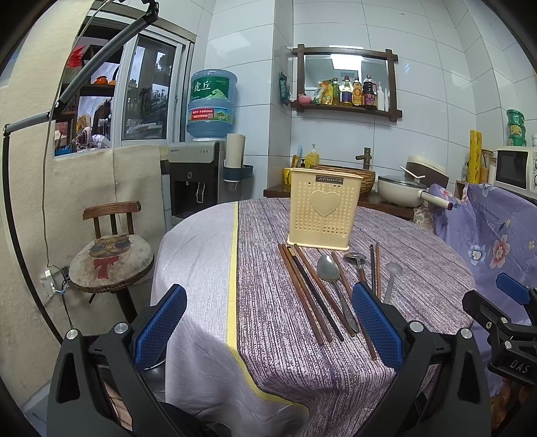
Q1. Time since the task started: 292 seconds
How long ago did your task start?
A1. Your task started 292 seconds ago.

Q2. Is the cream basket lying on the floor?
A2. No, the cream basket is standing on the table.

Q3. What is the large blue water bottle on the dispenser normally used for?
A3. It is normally used to hold and supply drinking water.

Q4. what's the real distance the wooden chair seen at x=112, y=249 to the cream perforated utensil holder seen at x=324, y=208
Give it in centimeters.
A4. 66.7 cm.

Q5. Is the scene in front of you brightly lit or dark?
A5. Brightly lit.

